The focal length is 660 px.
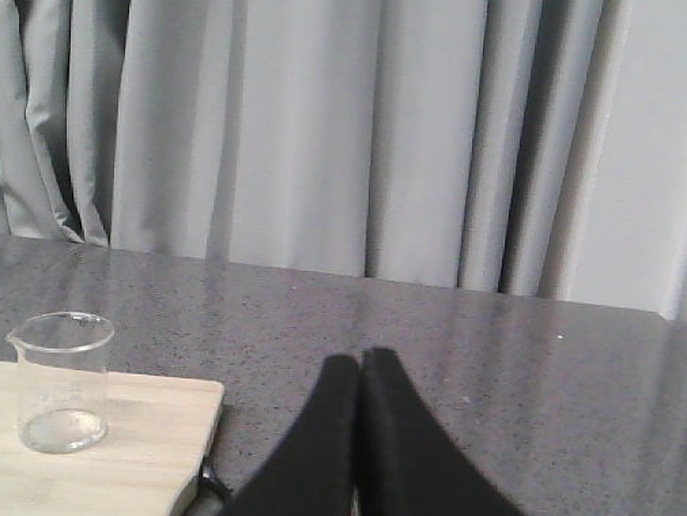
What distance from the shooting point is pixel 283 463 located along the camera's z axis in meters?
0.08

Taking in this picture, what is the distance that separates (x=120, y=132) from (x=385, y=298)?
0.34m

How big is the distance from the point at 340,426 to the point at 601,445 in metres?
0.44

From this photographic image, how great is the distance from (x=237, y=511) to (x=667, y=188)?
79.2 centimetres

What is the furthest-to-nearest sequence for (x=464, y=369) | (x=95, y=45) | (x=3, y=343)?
(x=95, y=45), (x=464, y=369), (x=3, y=343)

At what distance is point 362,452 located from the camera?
0.10 meters

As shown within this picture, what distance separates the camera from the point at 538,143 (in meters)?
0.76

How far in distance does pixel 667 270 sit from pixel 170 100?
1.993 ft

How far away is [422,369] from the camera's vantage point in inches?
22.08

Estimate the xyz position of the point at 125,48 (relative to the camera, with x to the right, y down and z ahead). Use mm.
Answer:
(-234, -226, 718)

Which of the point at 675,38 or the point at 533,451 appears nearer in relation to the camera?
the point at 533,451

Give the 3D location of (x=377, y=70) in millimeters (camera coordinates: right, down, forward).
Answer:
(38, -212, 742)

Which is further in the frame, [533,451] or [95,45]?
[95,45]

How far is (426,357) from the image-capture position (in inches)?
23.09

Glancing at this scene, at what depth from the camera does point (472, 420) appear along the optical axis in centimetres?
49.1

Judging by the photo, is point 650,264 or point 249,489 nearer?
point 249,489

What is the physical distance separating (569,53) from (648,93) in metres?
0.10

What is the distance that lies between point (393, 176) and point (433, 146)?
0.06 meters

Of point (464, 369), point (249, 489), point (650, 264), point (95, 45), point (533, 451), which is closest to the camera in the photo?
point (249, 489)

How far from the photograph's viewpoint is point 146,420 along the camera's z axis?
40.6 centimetres

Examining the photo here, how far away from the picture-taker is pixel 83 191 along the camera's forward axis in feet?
2.46

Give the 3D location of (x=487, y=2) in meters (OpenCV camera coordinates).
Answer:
(0.156, -0.277, 0.704)

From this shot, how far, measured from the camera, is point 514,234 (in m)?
0.79
